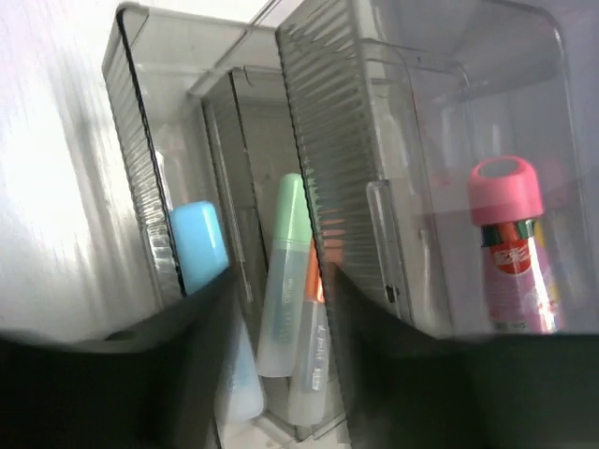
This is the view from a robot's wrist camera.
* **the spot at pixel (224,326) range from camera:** 0.11 m.
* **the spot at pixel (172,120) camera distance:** 0.25 m.
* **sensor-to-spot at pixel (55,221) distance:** 0.21 m.
